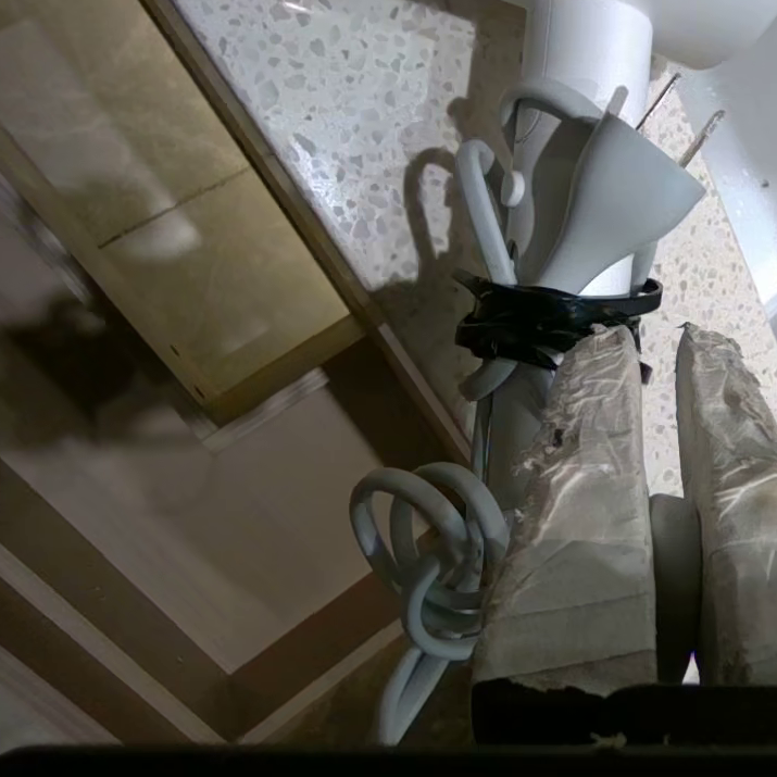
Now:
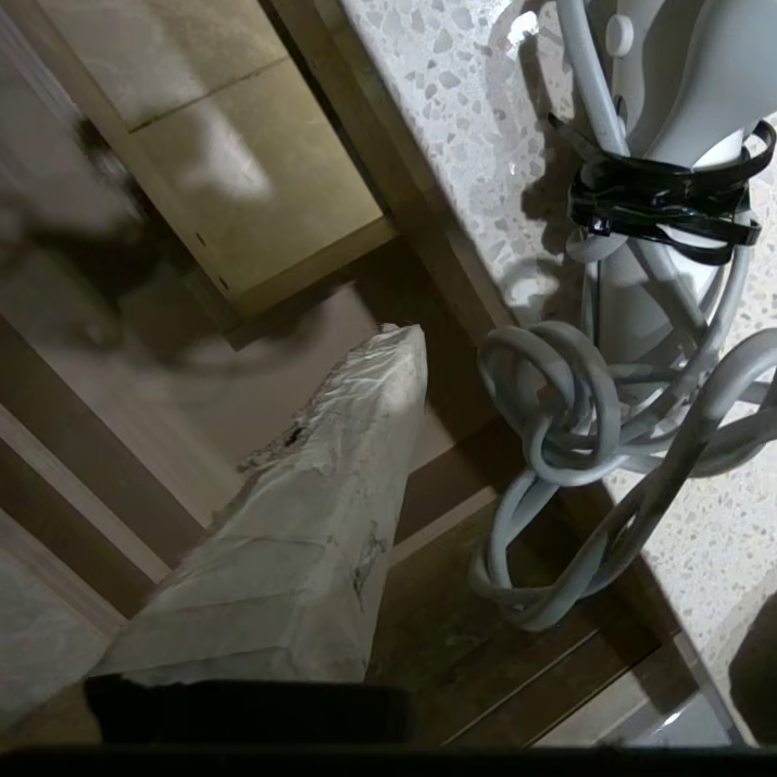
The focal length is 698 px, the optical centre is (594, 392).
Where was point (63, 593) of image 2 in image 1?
[44, 711]
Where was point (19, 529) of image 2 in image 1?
out of view
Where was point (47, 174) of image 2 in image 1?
[24, 299]
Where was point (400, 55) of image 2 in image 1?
[366, 256]
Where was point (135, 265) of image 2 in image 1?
[110, 378]
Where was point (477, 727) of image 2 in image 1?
out of view
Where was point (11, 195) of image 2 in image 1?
out of view
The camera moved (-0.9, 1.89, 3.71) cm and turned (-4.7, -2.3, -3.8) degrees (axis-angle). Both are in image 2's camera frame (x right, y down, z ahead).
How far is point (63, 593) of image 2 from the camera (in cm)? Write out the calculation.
In image 1: (44, 711)
Lens distortion: small
Corrected for the turn = (44, 711) rotated by (4.7, 2.3, 3.8) degrees = (87, 602)
Parallax in x = 87 - 63 = 24 px
Pixels from centre = 87 - 594 = -507 px
Depth = (focal length · move right - pixels from centre · move ahead) / parallax = (698 · (-0.9) - (-507) · 3.71) / 24 = (-628.2 - (-1880.97)) / 24 = 1252.77 / 24 = 52.2 cm
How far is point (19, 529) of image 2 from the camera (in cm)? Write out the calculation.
In image 1: out of view, so can't triangulate
Depth by eye ≈ 51.5 cm
